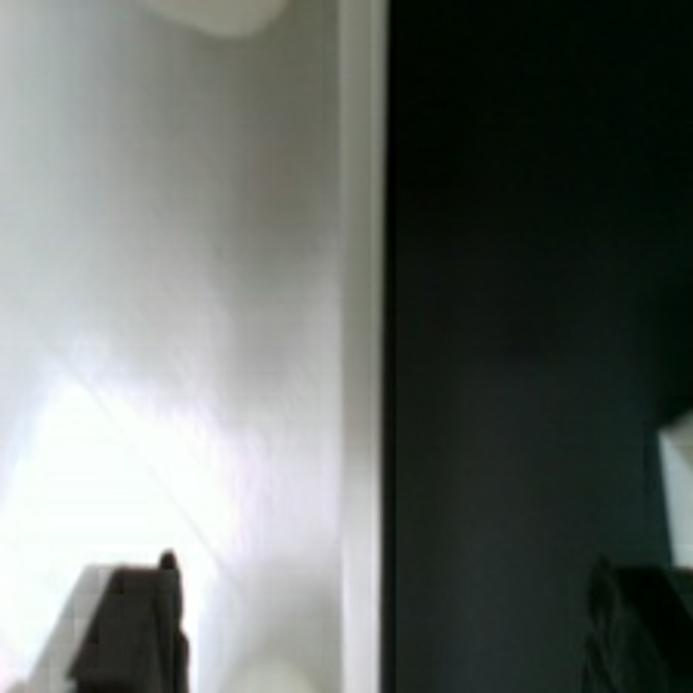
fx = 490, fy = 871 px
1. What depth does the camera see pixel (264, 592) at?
Approx. 0.111 metres.
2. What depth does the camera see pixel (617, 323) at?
Approx. 0.105 metres.
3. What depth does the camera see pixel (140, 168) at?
Approx. 0.095 metres.
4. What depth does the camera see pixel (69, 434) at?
Approx. 0.104 metres.
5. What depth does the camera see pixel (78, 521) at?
Approx. 0.107 metres.
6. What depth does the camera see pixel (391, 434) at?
Approx. 0.107 metres.
